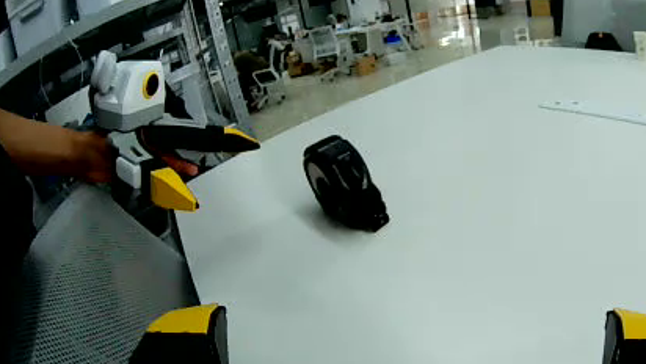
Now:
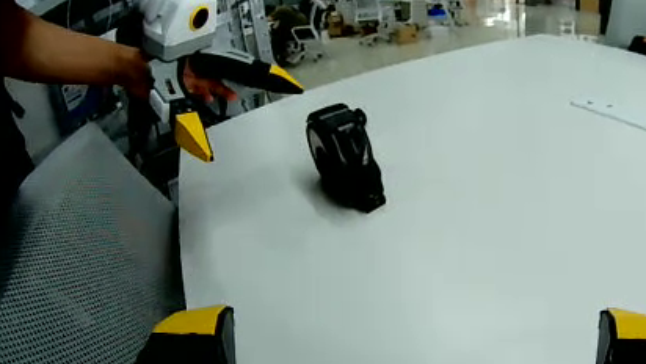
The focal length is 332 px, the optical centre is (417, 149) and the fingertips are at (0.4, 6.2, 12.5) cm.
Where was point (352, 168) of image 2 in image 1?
[354, 193]
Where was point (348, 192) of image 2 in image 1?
[354, 215]
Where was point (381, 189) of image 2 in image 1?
[384, 209]
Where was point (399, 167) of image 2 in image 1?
[393, 188]
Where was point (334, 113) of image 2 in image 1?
[330, 145]
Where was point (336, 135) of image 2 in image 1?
[336, 164]
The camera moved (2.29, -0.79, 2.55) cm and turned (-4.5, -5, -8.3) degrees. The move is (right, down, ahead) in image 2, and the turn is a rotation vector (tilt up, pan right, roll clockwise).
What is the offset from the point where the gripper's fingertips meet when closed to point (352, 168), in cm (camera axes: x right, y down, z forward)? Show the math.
Match in image 1: (354, 193)
Lens distortion: small
With the camera's turn undone = (354, 193) rotated by (4.5, 5, 8.3) degrees = (380, 159)
Parallax in x = 380 − 352 = 28 px
Pixels from centre = 380 − 417 = -37 px
Depth = (focal length × move right − pixels from centre × move ahead) / parallax = (332 × 2.29 − (-37) × 2.55) / 28 = (760.28 − (-94.35)) / 28 = 854.63 / 28 = 30.5 cm
Right of the camera = (x − centre x) × depth / focal length = (352 − 417) × 30.5 / 332 = -6.0 cm
Down from the camera = (y − centre y) × depth / focal length = (168 − 149) × 30.5 / 332 = 1.7 cm
Offset = (right, down, depth) − fingertips = (-6.0, 1.7, 30.5) − (0.4, 6.2, 12.5) = (-6.4, -4.5, 18.0) cm
Is that point where the fingertips would close? no
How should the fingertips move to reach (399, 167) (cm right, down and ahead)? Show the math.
Match in image 1: (393, 188)
Lens distortion: small
With the camera's turn undone = (393, 188) rotated by (4.5, 5, 8.3) degrees = (419, 160)
Parallax in x = 419 − 399 = 20 px
Pixels from centre = 419 − 417 = 2 px
Depth = (focal length × move right − pixels from centre × move ahead) / parallax = (332 × 2.29 − 2 × 2.55) / 20 = (760.28 − 5.1) / 20 = 755.18 / 20 = 37.8 cm
Right of the camera = (x − centre x) × depth / focal length = (399 − 417) × 37.8 / 332 = -2.0 cm
Down from the camera = (y − centre y) × depth / focal length = (167 − 149) × 37.8 / 332 = 2.0 cm
Offset = (right, down, depth) − fingertips = (-2.0, 2.0, 37.8) − (0.4, 6.2, 12.5) = (-2.4, -4.2, 25.3) cm
Is that point where the fingertips would close? no
